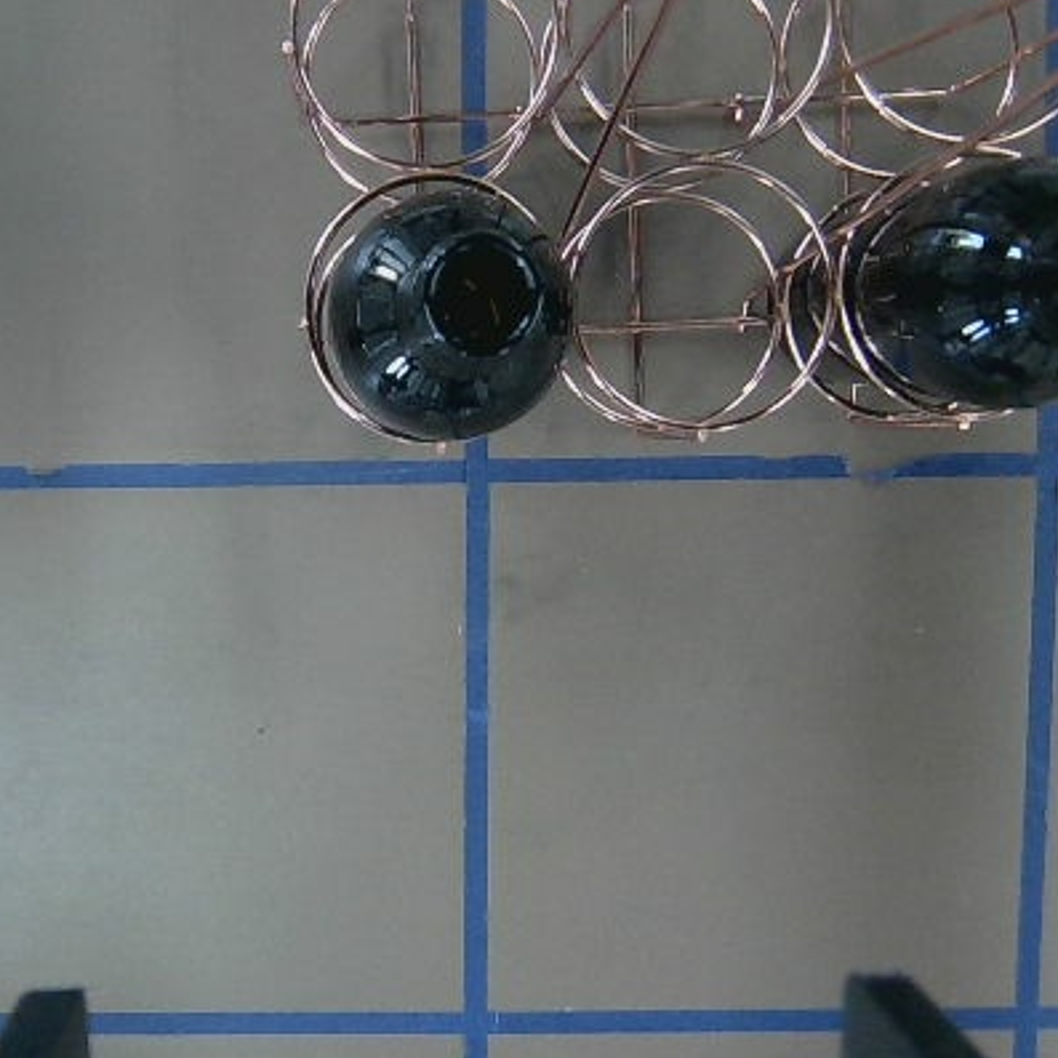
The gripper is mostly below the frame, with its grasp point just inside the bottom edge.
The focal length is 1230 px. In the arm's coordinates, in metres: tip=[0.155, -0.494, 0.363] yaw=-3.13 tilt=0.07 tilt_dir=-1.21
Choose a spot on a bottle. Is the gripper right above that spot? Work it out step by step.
Bottle: pixel (1008, 286)
Where the gripper would land: (419, 671)
Error right in the image ≈ 0.158 m
Error up in the image ≈ 0.123 m
Image right, in the arm's axes = (cos(yaw), sin(yaw)) = (cos(-3.13), sin(-3.13)) = (-1.000, -0.012)
Image up, in the arm's axes = (-sin(yaw), cos(yaw)) = (0.012, -1.000)
Move = error right × image right + error up × image up = 0.158 × (-1.000, -0.012) + 0.123 × (0.012, -1.000) = (-0.157, -0.125) m
New position = tip + move = (0.155, -0.494) + (-0.157, -0.125) = (-0.002, -0.619) m
Distance to move = √((-0.157)² + (-0.125)²) = 0.201 m
Lined up (within 0.02 m)? 0.201 ≥ 0.02, so no
